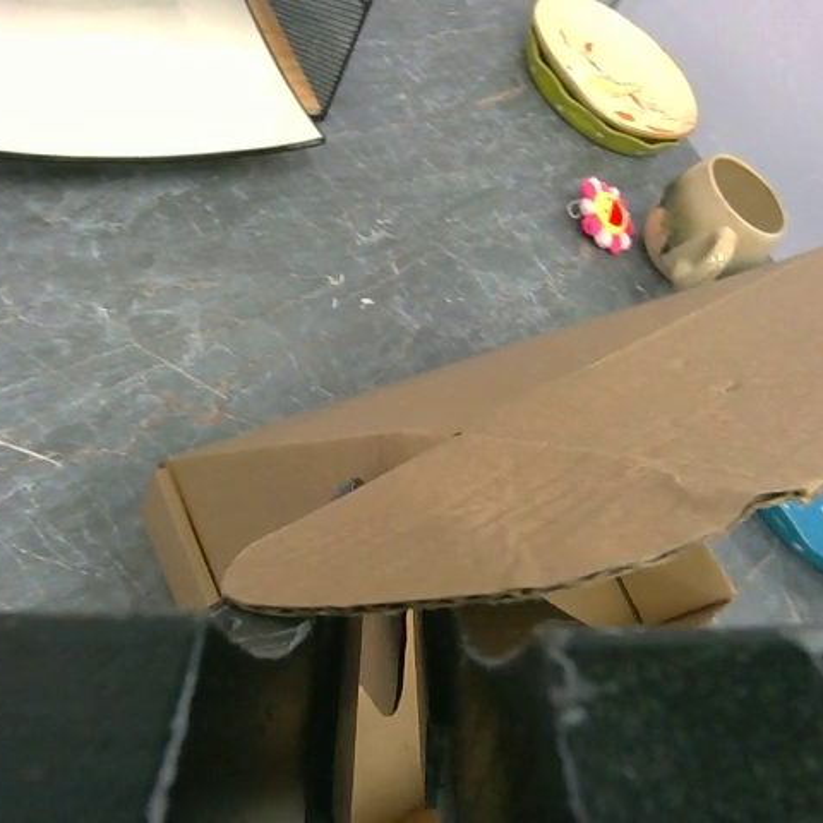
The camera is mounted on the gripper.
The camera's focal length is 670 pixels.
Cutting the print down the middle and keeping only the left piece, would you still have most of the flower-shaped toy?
no
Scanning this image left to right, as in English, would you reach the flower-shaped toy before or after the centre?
after
